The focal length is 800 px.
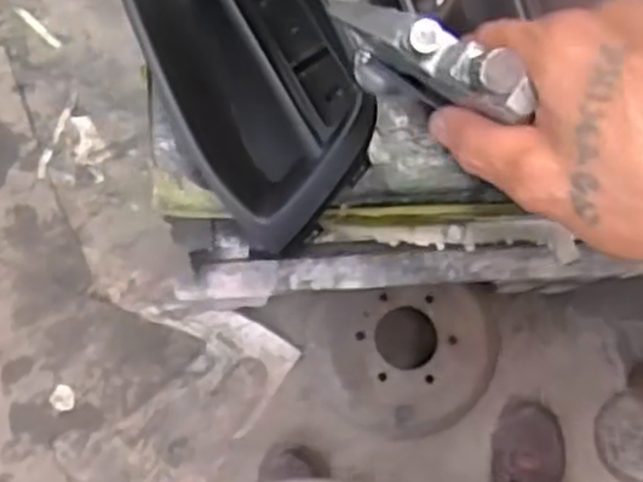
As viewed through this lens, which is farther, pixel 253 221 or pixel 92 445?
pixel 92 445

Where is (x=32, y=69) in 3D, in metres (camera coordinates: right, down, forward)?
(-0.509, -0.301, 1.347)

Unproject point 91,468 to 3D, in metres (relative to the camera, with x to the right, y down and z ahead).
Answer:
(-0.374, 0.366, 1.279)

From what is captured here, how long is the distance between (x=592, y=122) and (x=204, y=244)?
47.5 cm

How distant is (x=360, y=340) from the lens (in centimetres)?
128.4

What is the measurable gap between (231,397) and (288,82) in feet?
2.789

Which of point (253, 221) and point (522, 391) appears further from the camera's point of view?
point (522, 391)

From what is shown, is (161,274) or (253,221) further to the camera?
(161,274)

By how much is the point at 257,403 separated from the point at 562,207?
41.92 inches

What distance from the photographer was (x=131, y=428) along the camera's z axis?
50.42 inches

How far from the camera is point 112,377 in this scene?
128.9cm

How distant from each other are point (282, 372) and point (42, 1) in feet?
2.545

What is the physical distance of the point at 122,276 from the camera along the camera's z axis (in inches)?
52.00

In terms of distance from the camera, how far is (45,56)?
53.37 inches

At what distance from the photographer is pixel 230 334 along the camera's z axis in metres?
1.301

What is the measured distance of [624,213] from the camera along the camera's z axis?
277 mm

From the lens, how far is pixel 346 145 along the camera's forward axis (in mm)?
525

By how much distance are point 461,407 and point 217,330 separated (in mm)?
398

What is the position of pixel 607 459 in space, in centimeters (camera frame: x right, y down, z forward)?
(42.6, 33.0, 130.5)

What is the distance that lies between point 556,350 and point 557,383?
5.1 cm

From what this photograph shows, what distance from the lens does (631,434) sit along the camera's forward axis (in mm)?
1297
